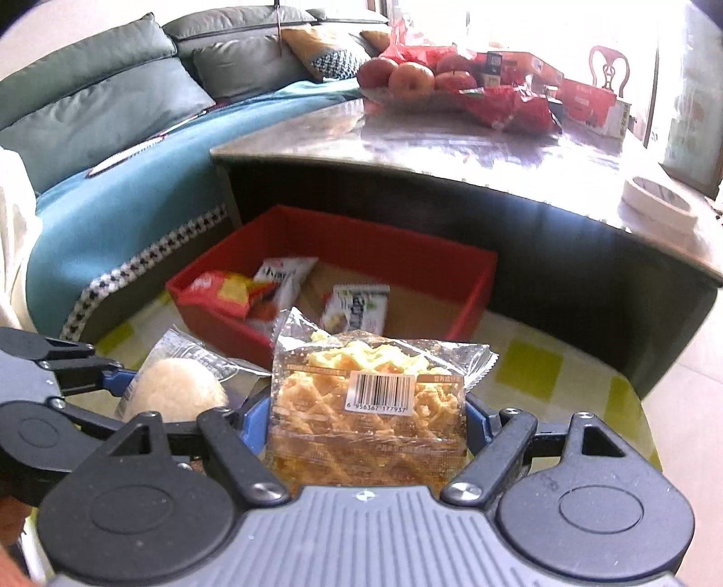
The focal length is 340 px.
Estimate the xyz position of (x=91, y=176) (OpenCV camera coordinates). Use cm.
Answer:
(-61.3, -31.4, 52.1)

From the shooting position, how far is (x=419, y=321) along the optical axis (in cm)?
34.0

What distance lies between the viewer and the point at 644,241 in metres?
0.20

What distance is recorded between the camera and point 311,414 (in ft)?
0.37

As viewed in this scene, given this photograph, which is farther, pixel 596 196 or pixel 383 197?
pixel 383 197

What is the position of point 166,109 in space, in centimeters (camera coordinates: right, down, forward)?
(-61.3, -63.9, 75.8)

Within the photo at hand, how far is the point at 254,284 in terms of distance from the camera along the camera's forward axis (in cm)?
31.9

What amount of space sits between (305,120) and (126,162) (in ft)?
1.22

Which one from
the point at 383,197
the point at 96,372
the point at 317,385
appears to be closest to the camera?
the point at 317,385

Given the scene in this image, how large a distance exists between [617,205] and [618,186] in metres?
0.07

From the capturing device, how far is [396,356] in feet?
0.42

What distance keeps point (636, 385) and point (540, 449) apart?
1.079 feet

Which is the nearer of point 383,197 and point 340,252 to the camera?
point 383,197

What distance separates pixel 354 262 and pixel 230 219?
0.24 metres

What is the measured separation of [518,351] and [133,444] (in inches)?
12.29

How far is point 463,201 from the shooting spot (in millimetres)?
288

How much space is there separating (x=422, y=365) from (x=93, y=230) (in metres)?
0.42

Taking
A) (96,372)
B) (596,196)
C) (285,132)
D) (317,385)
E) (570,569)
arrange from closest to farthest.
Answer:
(570,569) → (317,385) → (96,372) → (596,196) → (285,132)

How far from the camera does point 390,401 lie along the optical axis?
0.12 metres

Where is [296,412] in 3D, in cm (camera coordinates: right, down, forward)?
(-2.4, 3.4, 11.3)

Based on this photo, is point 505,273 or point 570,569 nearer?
point 570,569

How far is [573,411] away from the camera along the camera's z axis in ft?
0.81

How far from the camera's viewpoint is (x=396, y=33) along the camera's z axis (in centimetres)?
56.5
